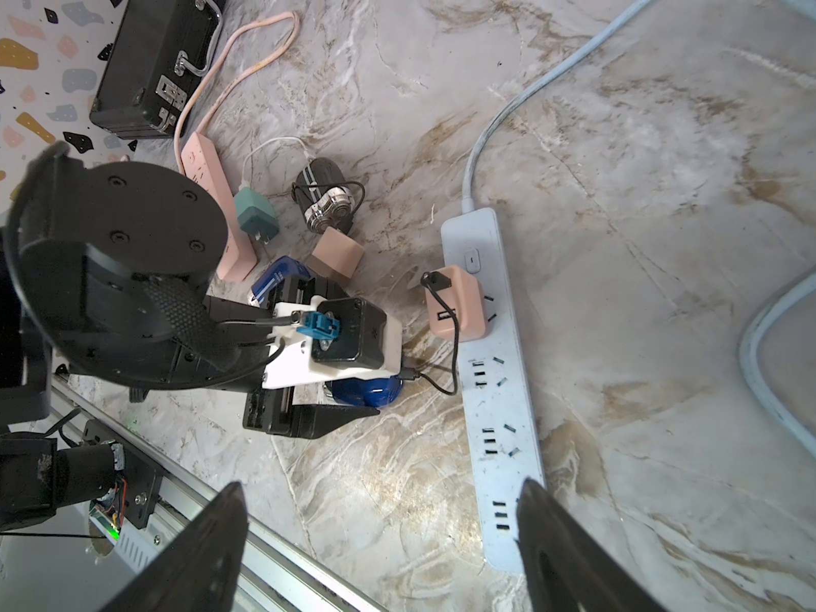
**Question:** How far in front of the end effector tip, along its axis, is the green plug? No need to be exact.
**Answer:** 12 inches

**Question:** How far in front of the end effector tip, along its axis, is the pink adapter? No need to be exact.
**Answer:** 5 inches

**Question:** How far in front of the end effector tip, along its axis, is the loose pink cube? No need to be exact.
**Answer:** 10 inches

**Question:** How far in front of the end effector tip, along its axis, is the black shaver? No need to be exact.
**Answer:** 11 inches

**Question:** What horizontal-and-vertical displacement aligns the gripper with the black shaver? No need to be exact.
**Answer:** 2 inches to the left, then 1 inch up

**Question:** I need to point straight at the green plug. How much left/right, how much up/down? No need to be exact.
**Answer:** 6 inches to the left, then 0 inches up

**Question:** Do I correct left or right to get aligned with the pink adapter?
**Answer:** Right

